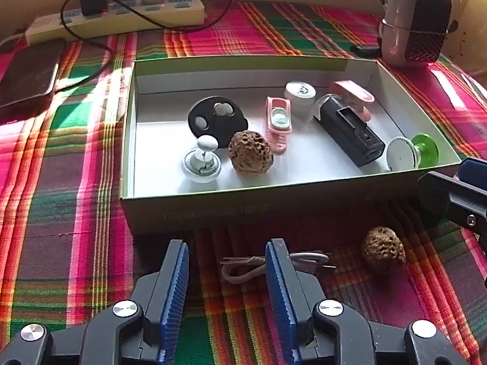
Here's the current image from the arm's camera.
Suppose the image were accidentally flipped horizontally. Would the dark phone then show up to the left or right of the walnut?
A: left
B: right
Answer: B
Someone meant to say 'the left one' of the walnut and the dark phone, as the camera sees them, but said 'the right one' by mistake. Which did they intend, the walnut or the dark phone?
A: the walnut
B: the dark phone
Answer: B
Suppose you tipped the photo onto its side so its top edge faced right. Which of the walnut or the dark phone would sit nearer the right edge?
A: the dark phone
B: the walnut
Answer: A
